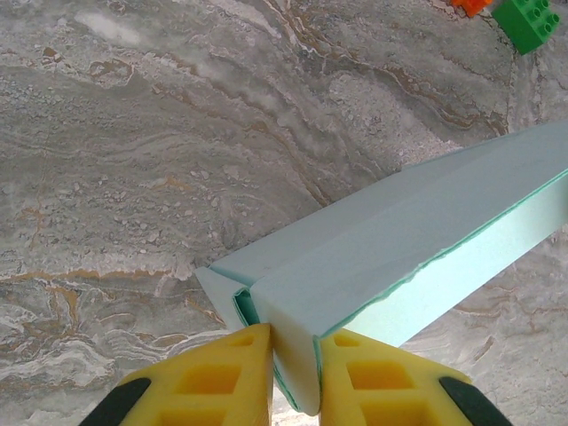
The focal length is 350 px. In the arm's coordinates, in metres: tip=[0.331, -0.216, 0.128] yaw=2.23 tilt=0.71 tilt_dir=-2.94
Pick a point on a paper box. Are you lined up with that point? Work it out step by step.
Paper box: at (398, 240)
Going straight down, the gripper lands at: (293, 344)
Error right in the image: about 0.028 m
Error up in the image: about 0.028 m
Image right, in the arm's axes = (cos(yaw), sin(yaw)) = (cos(2.23), sin(2.23)) = (-0.612, 0.790)
Image up, in the arm's axes = (-sin(yaw), cos(yaw)) = (-0.790, -0.612)
Move = error right * image right + error up * image up = 0.028 * (-0.612, 0.790) + 0.028 * (-0.790, -0.612) = (-0.039, 0.005) m
New position = tip + move = (0.331, -0.216) + (-0.039, 0.005) = (0.292, -0.211) m
Distance to move = sqrt((-0.039)^2 + 0.005^2) = 0.039 m
Lined up (within 0.02 m)? 0.039 >= 0.02, so no
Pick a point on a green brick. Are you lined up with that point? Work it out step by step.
Green brick: at (528, 22)
Going straight down, the gripper lands at: (293, 344)
Error right in the image: about 0.240 m
Error up in the image: about 0.224 m
Image right, in the arm's axes = (cos(yaw), sin(yaw)) = (cos(2.23), sin(2.23)) = (-0.612, 0.790)
Image up, in the arm's axes = (-sin(yaw), cos(yaw)) = (-0.790, -0.612)
Move = error right * image right + error up * image up = 0.240 * (-0.612, 0.790) + 0.224 * (-0.790, -0.612) = (-0.324, 0.053) m
New position = tip + move = (0.331, -0.216) + (-0.324, 0.053) = (0.007, -0.163) m
Distance to move = sqrt((-0.324)^2 + 0.053^2) = 0.328 m
Lined up (within 0.02 m)? 0.328 >= 0.02, so no
